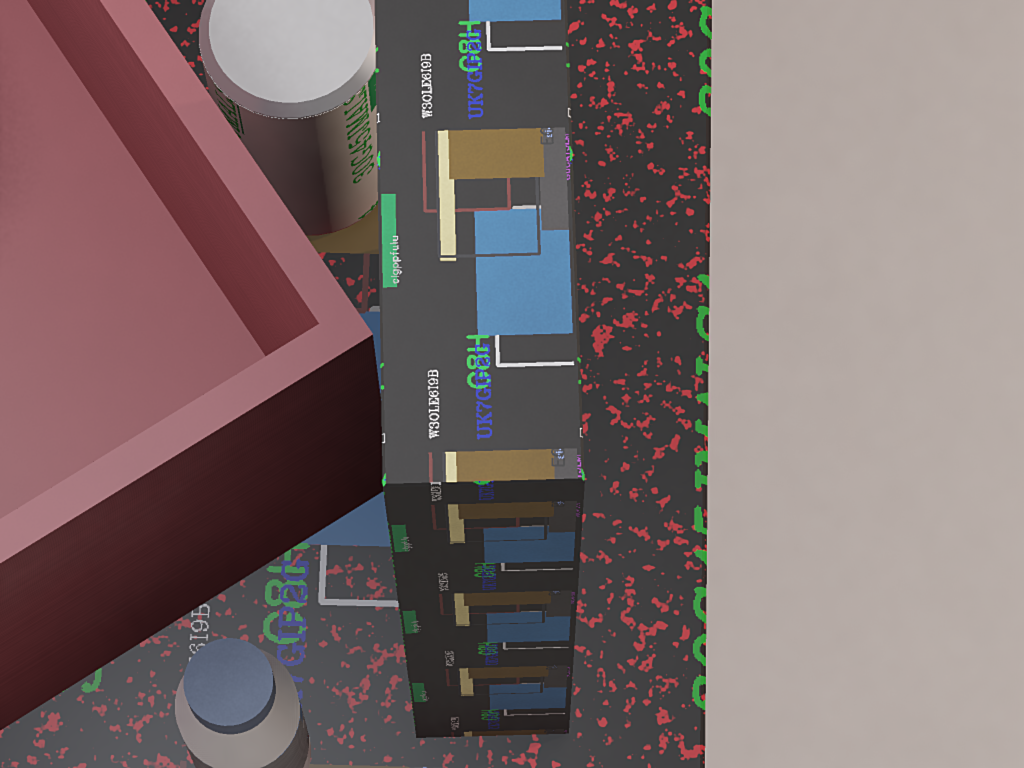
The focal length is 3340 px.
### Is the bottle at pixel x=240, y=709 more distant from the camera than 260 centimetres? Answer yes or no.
no

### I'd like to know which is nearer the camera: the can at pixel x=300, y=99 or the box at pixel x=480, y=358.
That would be the box.

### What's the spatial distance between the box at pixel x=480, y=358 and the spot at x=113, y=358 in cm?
Best guess: 36 centimetres.

